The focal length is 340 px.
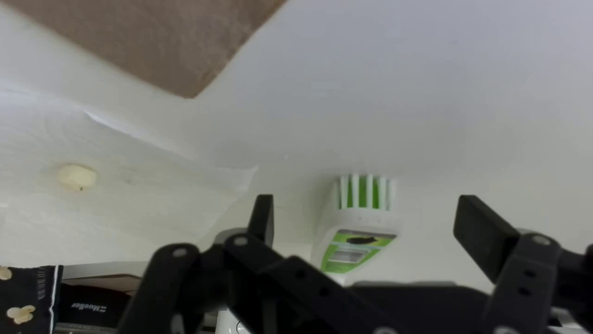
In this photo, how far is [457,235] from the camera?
0.518ft

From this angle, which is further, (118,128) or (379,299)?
(118,128)

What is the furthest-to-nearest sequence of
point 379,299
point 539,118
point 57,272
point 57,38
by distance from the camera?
point 57,272, point 539,118, point 57,38, point 379,299

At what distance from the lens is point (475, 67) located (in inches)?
4.57

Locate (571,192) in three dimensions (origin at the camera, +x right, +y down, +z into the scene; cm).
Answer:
(14.8, 1.3, 18.4)

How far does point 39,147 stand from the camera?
0.161 metres

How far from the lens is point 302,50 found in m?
0.112

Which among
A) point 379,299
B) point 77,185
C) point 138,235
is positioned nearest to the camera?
point 379,299

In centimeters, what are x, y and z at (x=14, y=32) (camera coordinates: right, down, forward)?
(-9.1, -4.3, 10.9)

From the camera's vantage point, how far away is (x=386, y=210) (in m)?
0.169

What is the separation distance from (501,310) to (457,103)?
0.264 ft

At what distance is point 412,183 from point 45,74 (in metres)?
0.169

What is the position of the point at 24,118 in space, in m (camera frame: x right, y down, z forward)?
(-0.115, -0.021, 0.143)

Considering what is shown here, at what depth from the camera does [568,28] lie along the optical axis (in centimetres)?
10.3

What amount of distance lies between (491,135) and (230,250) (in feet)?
0.388

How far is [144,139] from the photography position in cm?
15.5

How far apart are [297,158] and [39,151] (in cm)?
12.4

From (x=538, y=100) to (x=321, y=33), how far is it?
0.287 ft

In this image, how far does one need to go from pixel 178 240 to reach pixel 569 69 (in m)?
0.256

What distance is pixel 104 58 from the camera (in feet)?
0.382

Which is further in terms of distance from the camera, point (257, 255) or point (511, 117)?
point (511, 117)

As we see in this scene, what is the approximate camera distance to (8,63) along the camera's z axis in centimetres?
11.9

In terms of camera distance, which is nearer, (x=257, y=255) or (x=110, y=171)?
(x=257, y=255)
